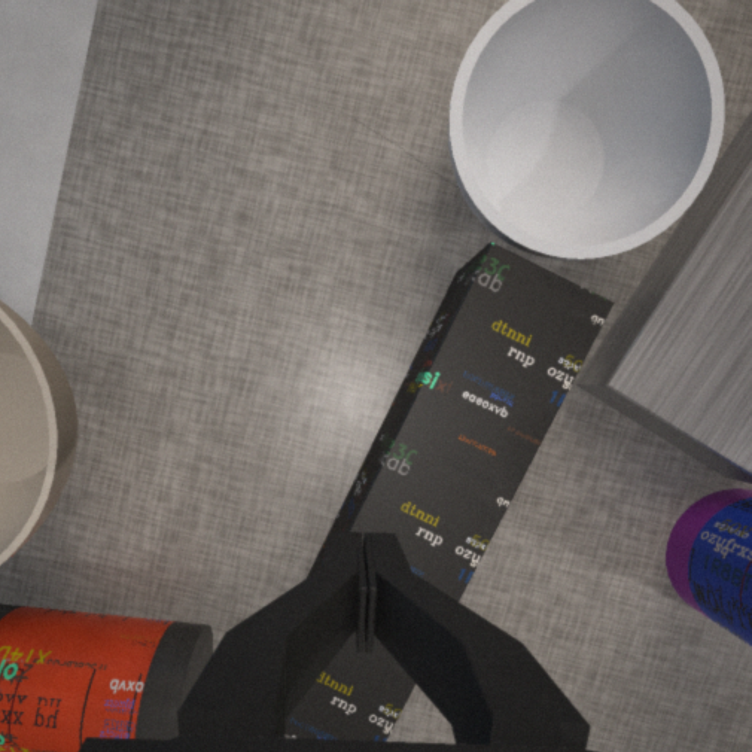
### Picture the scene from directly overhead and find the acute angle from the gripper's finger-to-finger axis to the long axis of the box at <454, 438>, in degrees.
67 deg

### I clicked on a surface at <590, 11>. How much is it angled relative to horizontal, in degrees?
73 deg

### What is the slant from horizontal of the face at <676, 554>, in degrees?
90 deg

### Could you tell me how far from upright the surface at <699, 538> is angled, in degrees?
1 deg

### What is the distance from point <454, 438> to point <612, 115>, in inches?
6 inches

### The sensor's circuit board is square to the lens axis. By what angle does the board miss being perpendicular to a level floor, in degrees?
86 deg

